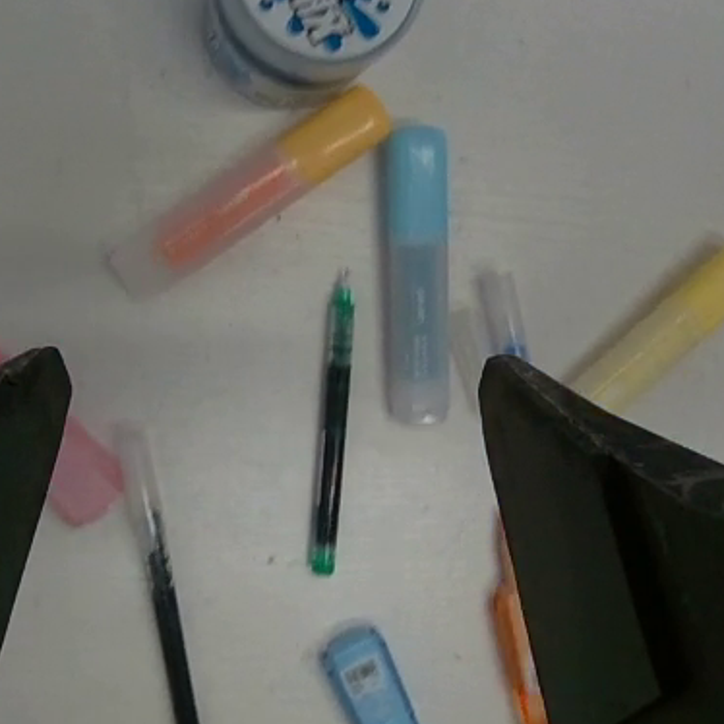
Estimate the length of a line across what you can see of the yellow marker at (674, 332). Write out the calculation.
Physical size: about 2.2 cm
Edges: (655, 310), (689, 349)
Apparent size = sqrt((689 - 655)^2 + (349 - 310)^2) = 52 px
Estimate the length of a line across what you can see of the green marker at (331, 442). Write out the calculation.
Physical size: about 12.3 cm
Edges: (321, 574), (345, 269)
Apparent size = sqrt((345 - 321)^2 + (574 - 269)^2) = 306 px
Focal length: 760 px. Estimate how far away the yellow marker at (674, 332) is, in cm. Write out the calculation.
Depth = focal length * physical size / apparent size = 760 * 2.2 / 52 = 32.2 cm
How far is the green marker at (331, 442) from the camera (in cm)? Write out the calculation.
Depth = focal length * physical size / apparent size = 760 * 12.3 / 306 = 30.5 cm
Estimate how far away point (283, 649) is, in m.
0.31
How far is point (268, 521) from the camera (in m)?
0.31
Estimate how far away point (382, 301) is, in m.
0.31
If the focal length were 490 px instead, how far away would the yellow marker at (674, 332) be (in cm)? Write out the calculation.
Depth = focal length * physical size / apparent size = 490 * 2.2 / 52 = 20.7 cm
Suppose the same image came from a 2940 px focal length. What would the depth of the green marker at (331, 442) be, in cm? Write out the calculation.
Depth = focal length * physical size / apparent size = 2940 * 12.3 / 306 = 118.2 cm
